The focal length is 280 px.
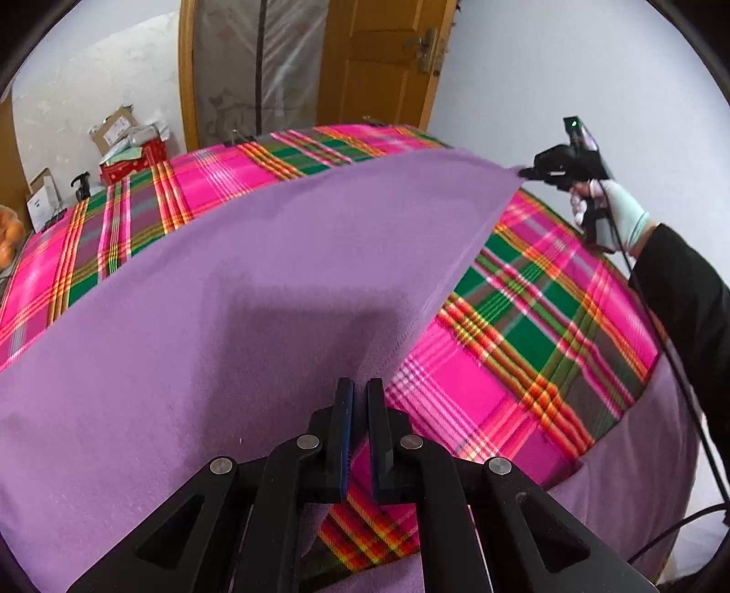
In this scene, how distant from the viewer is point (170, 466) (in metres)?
0.10

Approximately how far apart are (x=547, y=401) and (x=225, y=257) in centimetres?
23.5

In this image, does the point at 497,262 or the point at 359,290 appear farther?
the point at 497,262

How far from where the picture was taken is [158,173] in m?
0.27

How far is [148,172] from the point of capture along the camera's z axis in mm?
276

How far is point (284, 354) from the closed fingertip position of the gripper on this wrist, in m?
0.04

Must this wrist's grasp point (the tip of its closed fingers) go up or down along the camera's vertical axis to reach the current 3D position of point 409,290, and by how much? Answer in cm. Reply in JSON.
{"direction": "up", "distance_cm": 4.9}

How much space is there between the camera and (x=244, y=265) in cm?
17.4

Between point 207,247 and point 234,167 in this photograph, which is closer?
point 207,247

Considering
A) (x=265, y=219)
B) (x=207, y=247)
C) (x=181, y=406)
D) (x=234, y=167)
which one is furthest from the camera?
(x=234, y=167)

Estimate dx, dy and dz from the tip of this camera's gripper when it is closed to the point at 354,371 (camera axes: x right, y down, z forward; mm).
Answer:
(-4, -6, 8)

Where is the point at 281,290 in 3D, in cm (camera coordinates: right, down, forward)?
(-4.9, -1.4, 16.5)

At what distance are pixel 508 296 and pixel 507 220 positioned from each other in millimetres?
134

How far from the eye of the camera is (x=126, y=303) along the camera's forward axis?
144 mm

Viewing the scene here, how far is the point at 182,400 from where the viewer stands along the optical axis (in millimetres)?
117

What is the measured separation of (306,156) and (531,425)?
0.36 meters

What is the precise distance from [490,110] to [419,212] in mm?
979

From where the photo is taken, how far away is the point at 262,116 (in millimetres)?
1355

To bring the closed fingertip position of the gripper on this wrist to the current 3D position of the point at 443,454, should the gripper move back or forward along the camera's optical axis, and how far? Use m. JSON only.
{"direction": "back", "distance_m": 0.061}

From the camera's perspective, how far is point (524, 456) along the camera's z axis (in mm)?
122

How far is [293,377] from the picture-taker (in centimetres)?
13.4

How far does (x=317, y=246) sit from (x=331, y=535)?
0.570 ft

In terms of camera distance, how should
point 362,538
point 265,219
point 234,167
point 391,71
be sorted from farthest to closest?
1. point 391,71
2. point 234,167
3. point 265,219
4. point 362,538

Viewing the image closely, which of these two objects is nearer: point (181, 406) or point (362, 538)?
point (362, 538)

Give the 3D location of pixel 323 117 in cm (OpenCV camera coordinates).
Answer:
(-25.0, -123.2, 144.3)

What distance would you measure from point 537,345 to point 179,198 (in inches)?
13.95

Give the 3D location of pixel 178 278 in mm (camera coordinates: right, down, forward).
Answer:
(-127, -24, 163)
